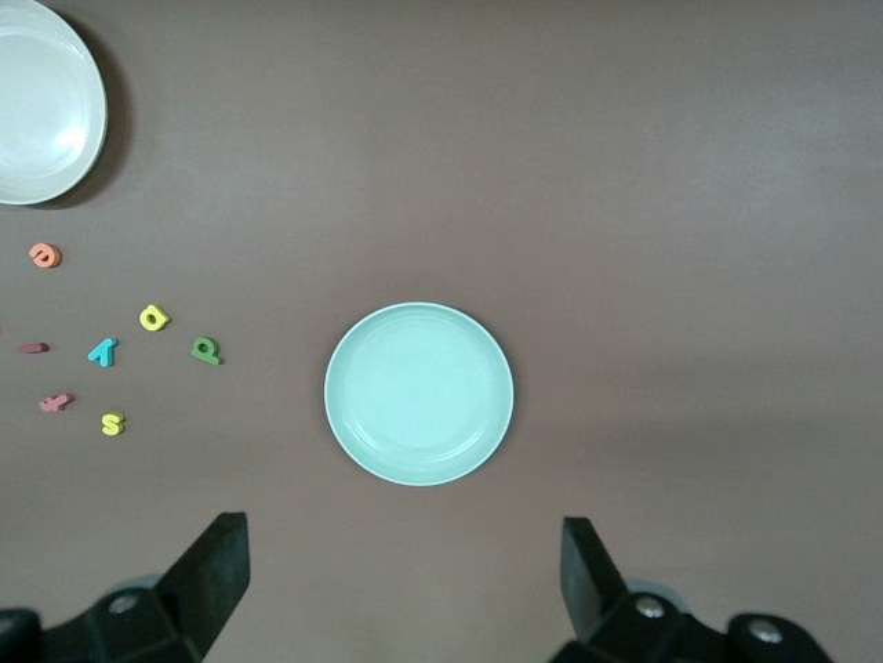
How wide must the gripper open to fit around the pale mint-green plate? I'd estimate 19.8 cm.
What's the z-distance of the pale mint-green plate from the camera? Looks like 57.8 cm.
